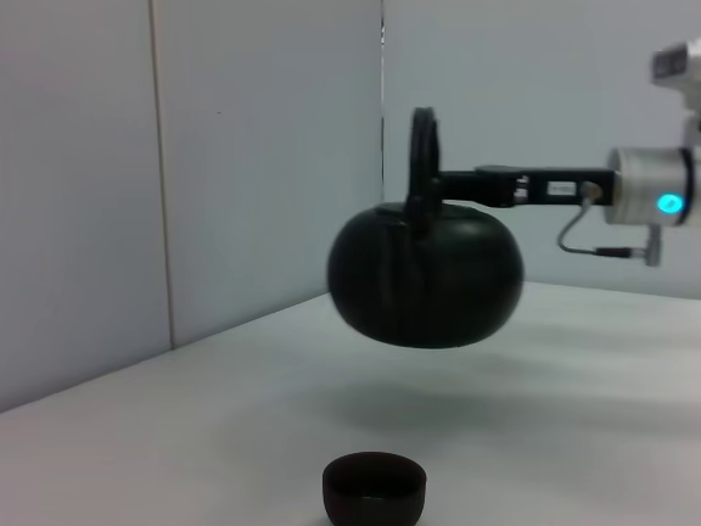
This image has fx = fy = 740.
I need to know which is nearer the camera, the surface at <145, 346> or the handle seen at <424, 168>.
the handle seen at <424, 168>
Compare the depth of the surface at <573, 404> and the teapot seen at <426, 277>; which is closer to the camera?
the teapot seen at <426, 277>
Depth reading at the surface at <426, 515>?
38.4 cm
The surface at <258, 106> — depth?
74.0 cm
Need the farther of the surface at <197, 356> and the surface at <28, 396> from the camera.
the surface at <197, 356>
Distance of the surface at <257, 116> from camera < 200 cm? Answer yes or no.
yes
